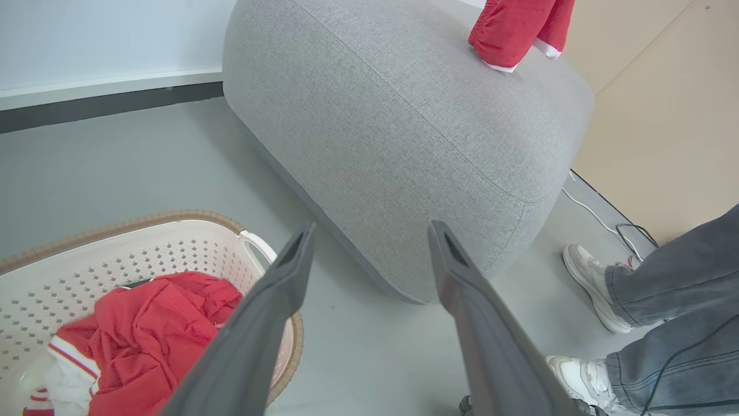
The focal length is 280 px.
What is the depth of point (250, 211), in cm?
51.0
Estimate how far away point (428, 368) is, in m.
0.49
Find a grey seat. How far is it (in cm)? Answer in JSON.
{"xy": [405, 144], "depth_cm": 32.5}
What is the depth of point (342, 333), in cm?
46.2
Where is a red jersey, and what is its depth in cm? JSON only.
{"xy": [511, 29], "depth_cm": 36.3}
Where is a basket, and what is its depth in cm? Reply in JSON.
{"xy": [115, 254], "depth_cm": 28.8}
